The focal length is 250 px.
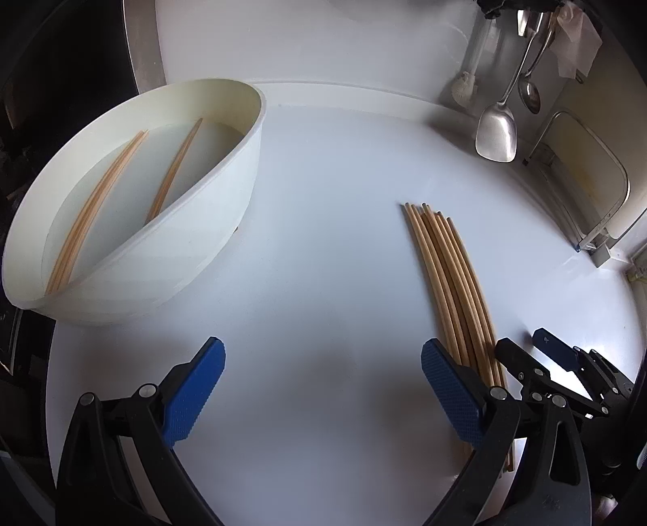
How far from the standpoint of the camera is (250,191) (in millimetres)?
175

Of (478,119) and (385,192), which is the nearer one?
(385,192)

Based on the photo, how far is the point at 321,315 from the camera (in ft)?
0.526

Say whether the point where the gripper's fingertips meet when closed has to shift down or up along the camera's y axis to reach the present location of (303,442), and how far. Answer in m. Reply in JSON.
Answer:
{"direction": "down", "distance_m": 0.065}

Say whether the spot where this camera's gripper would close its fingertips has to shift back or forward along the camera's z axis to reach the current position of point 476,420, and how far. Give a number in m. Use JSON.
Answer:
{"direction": "back", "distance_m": 0.073}

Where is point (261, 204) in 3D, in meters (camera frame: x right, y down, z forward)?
(-0.053, -0.057, 0.204)

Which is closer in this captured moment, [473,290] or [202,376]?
[202,376]

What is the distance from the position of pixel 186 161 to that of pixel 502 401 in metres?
0.275

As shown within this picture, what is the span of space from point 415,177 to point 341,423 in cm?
24.2

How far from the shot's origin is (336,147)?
259 millimetres

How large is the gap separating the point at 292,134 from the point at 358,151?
84 millimetres

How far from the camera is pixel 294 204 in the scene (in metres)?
0.207

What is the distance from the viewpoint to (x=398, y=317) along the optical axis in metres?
0.164

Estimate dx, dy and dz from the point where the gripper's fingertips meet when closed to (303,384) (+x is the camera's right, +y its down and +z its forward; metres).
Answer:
(-0.011, 0.033, 0.006)

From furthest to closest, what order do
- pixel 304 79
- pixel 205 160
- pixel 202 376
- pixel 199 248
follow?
pixel 304 79
pixel 205 160
pixel 199 248
pixel 202 376

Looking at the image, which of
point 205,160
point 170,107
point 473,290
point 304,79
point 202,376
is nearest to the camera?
point 202,376

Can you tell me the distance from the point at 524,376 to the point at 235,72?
47.1 centimetres

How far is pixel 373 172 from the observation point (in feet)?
0.791

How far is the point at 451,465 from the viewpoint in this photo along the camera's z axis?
0.364ft

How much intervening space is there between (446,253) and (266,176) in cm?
17.8

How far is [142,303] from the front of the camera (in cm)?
12.0

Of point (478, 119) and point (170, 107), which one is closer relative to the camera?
point (170, 107)

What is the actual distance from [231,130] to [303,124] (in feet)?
0.330

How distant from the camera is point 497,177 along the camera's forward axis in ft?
0.925

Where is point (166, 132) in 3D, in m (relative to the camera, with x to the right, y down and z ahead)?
(-0.188, -0.165, 0.222)

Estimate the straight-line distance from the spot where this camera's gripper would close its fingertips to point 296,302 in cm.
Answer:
3.9

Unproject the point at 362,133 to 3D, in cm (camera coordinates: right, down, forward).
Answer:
(5.1, -17.5, 28.2)
